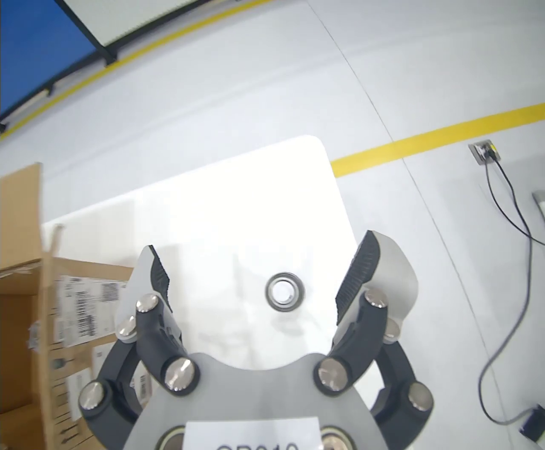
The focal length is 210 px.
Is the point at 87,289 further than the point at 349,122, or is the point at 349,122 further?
the point at 349,122

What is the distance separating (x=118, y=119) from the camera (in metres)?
1.349

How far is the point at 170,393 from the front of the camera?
53mm

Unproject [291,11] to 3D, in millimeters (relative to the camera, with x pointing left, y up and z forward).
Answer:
(-160, 1537, 1388)

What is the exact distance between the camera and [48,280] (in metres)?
0.205

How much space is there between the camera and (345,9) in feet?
4.266

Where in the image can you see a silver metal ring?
(285, 290)

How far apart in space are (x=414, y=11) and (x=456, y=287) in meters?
1.725

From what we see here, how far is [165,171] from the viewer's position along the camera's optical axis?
44.84 inches

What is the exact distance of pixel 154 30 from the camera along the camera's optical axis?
1.631 metres

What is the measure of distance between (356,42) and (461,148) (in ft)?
2.978

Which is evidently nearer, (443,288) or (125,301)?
(125,301)

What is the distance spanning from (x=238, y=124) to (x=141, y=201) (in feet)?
2.990

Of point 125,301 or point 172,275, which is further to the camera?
point 172,275

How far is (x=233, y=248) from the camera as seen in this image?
1.109ft

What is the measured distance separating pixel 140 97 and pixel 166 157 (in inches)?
24.27

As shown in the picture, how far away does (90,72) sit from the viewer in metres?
1.582

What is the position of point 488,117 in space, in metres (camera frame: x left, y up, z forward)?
(-1.039, 0.501, 0.880)
